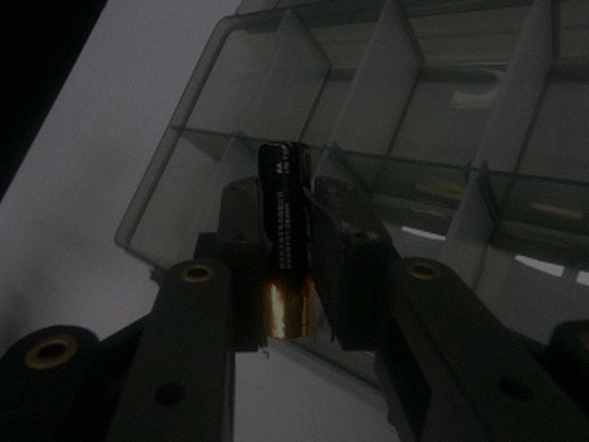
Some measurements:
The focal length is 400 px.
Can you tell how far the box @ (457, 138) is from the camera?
approx. 16.3 centimeters
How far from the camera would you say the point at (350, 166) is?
approx. 14.7 centimeters
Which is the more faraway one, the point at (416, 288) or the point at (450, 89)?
the point at (450, 89)
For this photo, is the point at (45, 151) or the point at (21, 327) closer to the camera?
the point at (21, 327)
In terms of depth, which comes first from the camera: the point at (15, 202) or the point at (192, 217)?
the point at (192, 217)
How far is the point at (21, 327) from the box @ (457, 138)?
approx. 31.4 centimeters
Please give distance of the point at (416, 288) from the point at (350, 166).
approx. 8.2 centimeters
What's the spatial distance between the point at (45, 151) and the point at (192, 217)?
approx. 24.9 centimeters
